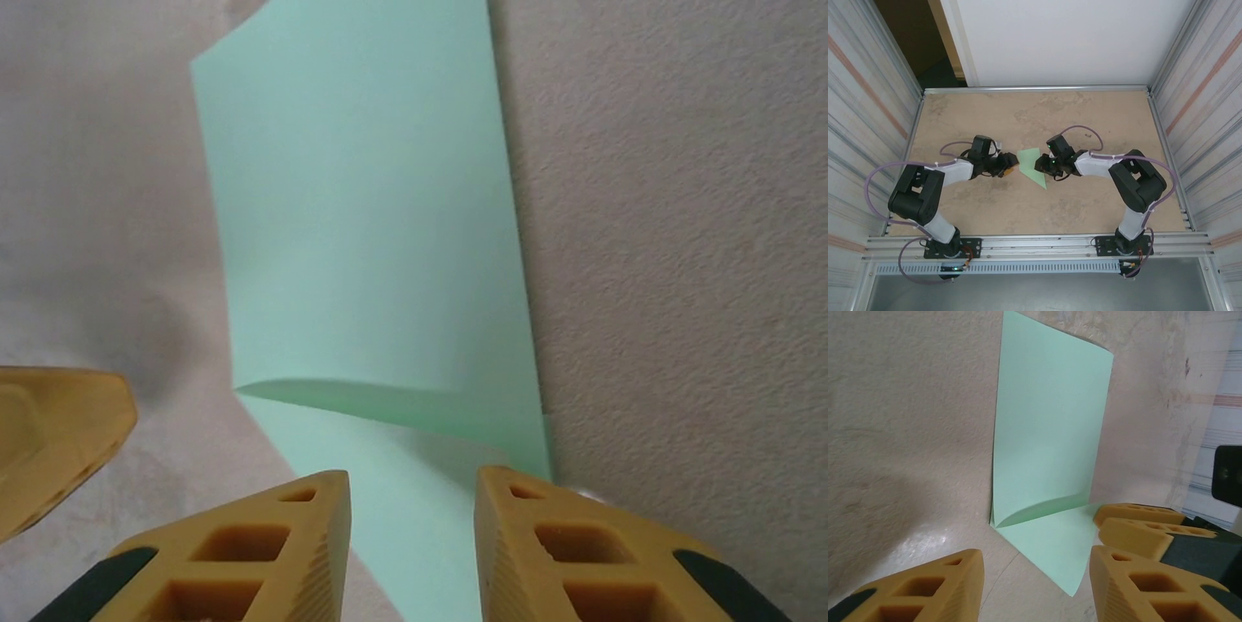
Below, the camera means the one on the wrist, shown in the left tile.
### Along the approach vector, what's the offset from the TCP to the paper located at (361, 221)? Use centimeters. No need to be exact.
5 cm

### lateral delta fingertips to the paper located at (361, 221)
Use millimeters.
left by 13 mm

